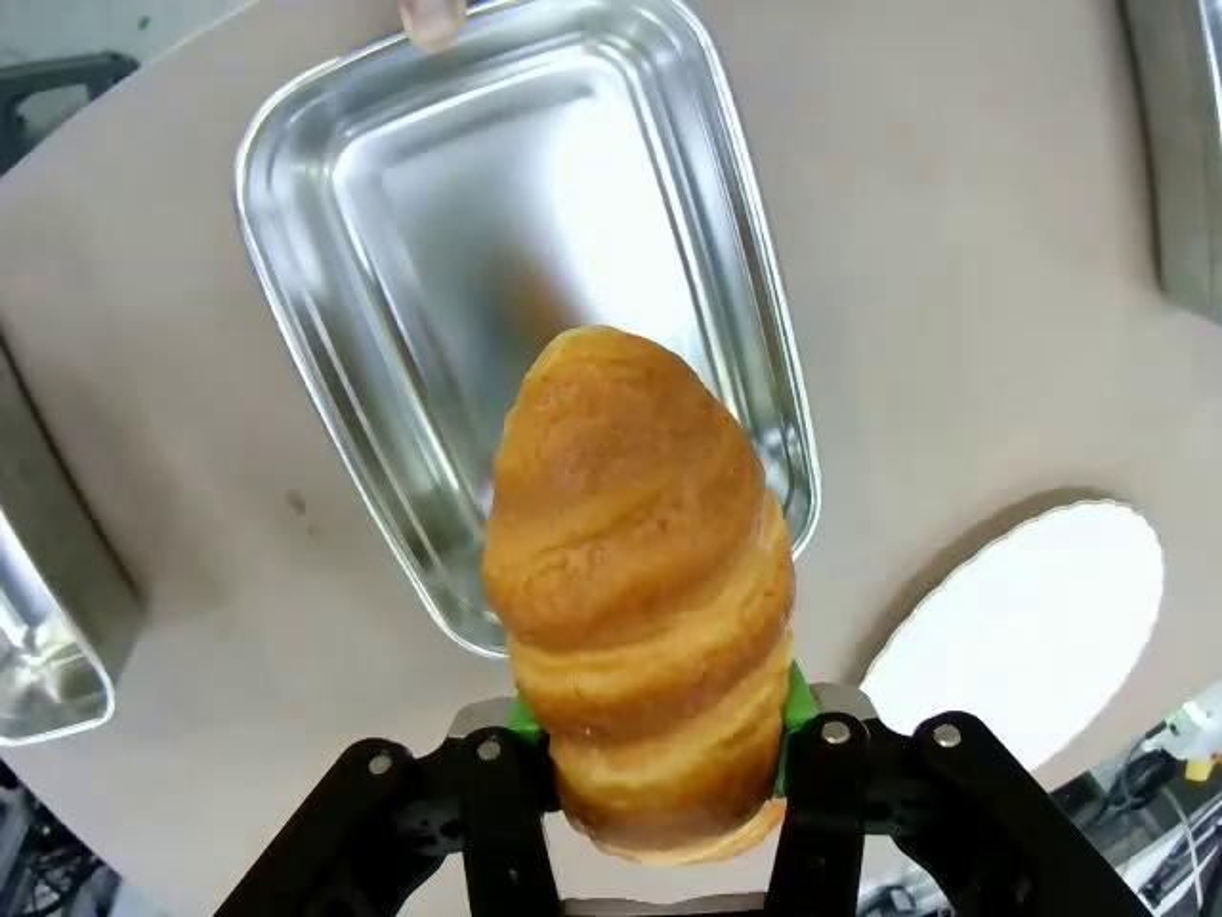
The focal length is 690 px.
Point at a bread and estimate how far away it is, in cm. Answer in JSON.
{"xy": [638, 568], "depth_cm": 9.7}
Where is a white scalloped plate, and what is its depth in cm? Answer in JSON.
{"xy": [1033, 635], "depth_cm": 32.4}
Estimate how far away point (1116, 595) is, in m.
0.320
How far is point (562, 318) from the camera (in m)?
0.228
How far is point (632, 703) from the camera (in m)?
0.101
